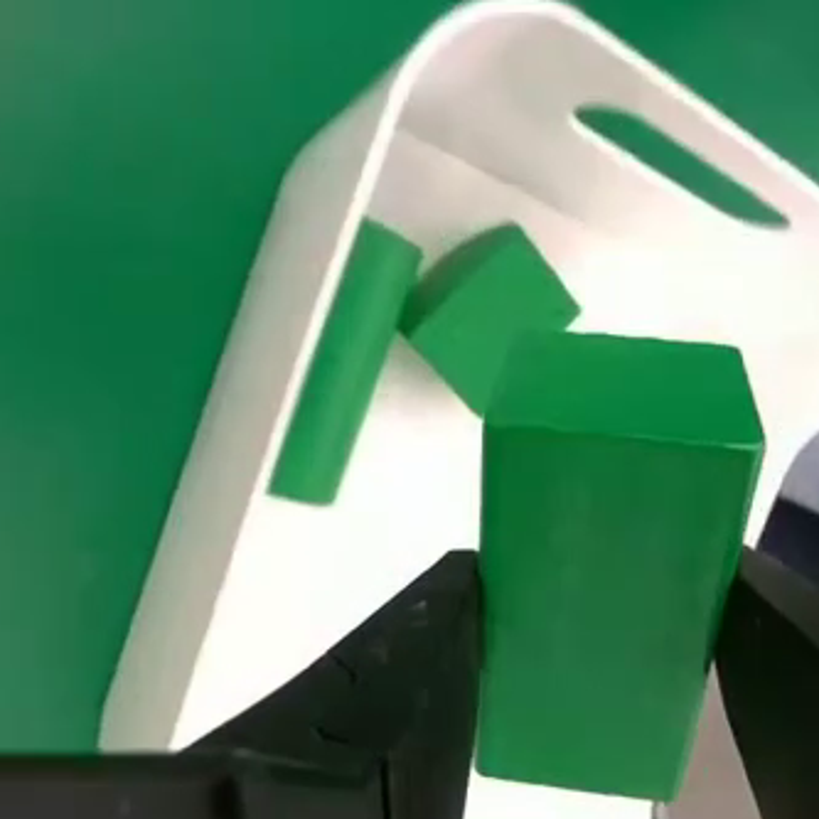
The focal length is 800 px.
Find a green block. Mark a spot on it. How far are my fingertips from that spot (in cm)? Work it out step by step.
Where the fingertips would meet: at (587, 590), depth: about 11.0 cm
Green block: at (623, 434), depth: about 8.3 cm
Forward = object depth - fingertip depth = 8.3 - 11.0 = -2.7 cm
Right of the fingertips: about 0.1 cm
Down from the fingertips: about -2.1 cm
Total distance = sqrt(forward^2 + right^2 + down^2) = sqrt((-2.7)^2 + 0.1^2 + (-2.1)^2) = 3.4 cm
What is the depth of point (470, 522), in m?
0.236
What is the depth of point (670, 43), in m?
0.231
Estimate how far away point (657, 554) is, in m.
0.089
